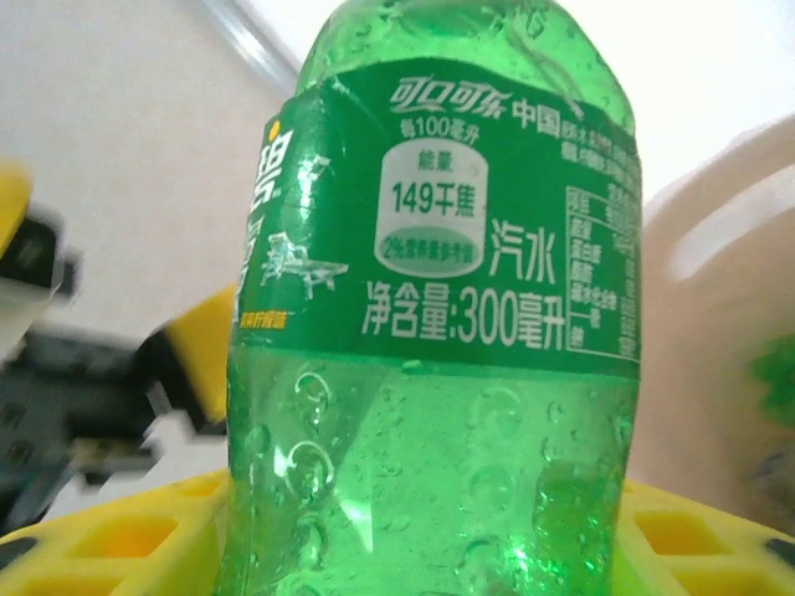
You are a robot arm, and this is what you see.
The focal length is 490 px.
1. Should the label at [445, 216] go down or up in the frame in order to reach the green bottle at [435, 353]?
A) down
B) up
A) down
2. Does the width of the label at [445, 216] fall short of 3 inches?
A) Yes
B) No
A) Yes
